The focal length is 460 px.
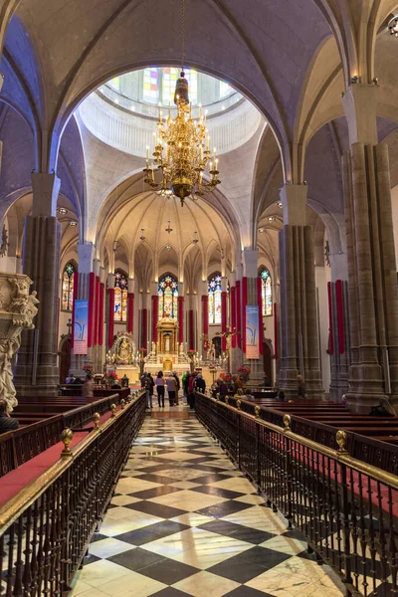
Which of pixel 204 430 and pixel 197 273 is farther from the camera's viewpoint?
pixel 197 273

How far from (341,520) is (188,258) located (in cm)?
3231

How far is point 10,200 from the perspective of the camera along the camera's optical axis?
2031 cm

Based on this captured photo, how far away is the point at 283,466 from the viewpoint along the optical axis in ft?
13.6

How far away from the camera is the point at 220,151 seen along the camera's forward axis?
22.4 metres

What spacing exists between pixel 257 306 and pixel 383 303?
11704 millimetres

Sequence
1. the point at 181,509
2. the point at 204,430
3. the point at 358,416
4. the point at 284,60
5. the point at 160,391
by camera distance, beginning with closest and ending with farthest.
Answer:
1. the point at 181,509
2. the point at 358,416
3. the point at 204,430
4. the point at 284,60
5. the point at 160,391

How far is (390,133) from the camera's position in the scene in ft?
52.7

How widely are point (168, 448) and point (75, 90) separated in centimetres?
1081

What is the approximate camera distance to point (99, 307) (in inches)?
980

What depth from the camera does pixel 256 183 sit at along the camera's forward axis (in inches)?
827

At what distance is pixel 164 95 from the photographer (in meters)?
24.2

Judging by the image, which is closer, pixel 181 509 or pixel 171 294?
pixel 181 509

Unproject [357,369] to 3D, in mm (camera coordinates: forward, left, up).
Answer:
(7867, -2692, -1207)

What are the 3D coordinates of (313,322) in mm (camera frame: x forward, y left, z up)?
(13367, -3312, -702)

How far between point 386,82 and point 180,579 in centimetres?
1470

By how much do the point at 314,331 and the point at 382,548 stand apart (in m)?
11.6

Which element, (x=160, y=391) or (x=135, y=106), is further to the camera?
(x=135, y=106)

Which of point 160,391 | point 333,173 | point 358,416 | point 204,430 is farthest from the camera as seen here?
point 333,173

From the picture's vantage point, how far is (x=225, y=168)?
22406 mm

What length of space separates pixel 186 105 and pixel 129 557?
10816 mm

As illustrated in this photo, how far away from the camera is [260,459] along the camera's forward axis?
507 centimetres

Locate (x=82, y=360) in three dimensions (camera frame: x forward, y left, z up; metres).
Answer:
(20.22, 5.10, -2.71)
